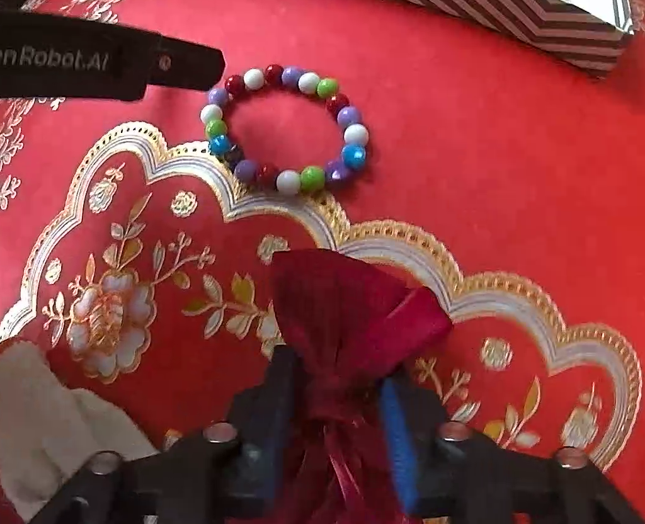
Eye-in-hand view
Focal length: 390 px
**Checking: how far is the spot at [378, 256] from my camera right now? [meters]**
~0.137m

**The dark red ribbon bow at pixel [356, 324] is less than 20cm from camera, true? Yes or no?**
Yes

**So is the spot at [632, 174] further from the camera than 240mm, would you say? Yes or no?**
No

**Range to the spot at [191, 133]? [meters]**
~0.162m

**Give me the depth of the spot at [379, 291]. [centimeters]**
~11.1cm

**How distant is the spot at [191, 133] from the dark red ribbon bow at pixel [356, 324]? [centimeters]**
~11.5cm

